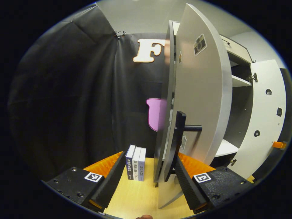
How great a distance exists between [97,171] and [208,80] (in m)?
0.18

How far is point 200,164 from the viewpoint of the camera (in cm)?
8.5

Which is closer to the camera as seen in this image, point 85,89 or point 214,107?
point 214,107

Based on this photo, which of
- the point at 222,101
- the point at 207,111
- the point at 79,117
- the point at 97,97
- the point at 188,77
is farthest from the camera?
the point at 97,97

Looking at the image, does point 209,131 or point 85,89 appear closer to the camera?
point 209,131

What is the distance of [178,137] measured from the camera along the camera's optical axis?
0.10 m

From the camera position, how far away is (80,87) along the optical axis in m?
0.42

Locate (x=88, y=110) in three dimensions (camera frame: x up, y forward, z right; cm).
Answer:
(-0.8, 51.6, -35.2)

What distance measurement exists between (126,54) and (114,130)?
760mm

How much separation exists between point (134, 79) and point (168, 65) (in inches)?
18.42

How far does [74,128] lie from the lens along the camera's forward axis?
396 mm

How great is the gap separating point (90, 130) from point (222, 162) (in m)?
0.92

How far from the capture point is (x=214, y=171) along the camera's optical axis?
0.06 meters

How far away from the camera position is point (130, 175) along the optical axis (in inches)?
18.81

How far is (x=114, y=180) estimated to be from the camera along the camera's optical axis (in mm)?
74

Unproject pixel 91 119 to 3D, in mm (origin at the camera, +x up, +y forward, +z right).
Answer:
(-73, 569, -361)

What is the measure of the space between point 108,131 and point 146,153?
0.42 metres

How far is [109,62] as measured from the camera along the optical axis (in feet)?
2.16

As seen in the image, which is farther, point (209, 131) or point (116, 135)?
point (116, 135)

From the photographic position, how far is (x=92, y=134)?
0.58 m

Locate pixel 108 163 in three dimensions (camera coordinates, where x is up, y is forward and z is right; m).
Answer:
(-0.076, 0.097, -0.048)

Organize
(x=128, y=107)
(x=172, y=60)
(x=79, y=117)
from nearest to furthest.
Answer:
1. (x=172, y=60)
2. (x=79, y=117)
3. (x=128, y=107)

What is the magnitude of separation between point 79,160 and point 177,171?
1.940 feet
